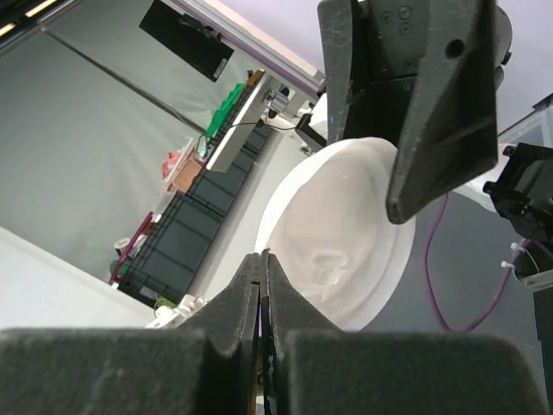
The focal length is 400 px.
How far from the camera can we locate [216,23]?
792 millimetres

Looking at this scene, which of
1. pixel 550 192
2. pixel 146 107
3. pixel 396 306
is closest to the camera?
pixel 550 192

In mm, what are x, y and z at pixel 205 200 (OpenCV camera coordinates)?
(-453, -41, 2533)

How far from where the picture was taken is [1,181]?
85.41 inches

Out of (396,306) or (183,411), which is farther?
(396,306)

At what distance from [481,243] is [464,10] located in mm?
526

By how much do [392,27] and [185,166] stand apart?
2.369 meters

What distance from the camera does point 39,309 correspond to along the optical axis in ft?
6.385

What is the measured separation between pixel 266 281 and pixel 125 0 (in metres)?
3.597

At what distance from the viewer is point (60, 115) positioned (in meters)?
2.479

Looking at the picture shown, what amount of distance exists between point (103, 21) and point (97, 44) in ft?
0.778

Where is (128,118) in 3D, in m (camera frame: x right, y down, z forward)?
(-1.012, -0.608, 2.674)

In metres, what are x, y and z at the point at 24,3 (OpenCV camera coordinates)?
(-1.667, -1.351, 2.559)

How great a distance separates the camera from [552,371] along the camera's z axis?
41.8 cm

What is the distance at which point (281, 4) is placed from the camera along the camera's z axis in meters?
0.728

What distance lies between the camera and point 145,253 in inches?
86.75

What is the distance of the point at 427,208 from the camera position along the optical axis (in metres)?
0.815

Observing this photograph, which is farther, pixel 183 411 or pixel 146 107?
pixel 146 107

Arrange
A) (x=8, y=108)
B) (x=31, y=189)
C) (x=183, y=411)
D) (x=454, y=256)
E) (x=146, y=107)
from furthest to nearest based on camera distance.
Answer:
(x=146, y=107), (x=8, y=108), (x=31, y=189), (x=454, y=256), (x=183, y=411)

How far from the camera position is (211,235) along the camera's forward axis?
7.950 ft

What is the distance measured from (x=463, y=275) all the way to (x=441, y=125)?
1.649 feet

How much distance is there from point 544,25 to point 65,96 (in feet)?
8.816

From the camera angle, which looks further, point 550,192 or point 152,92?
point 152,92
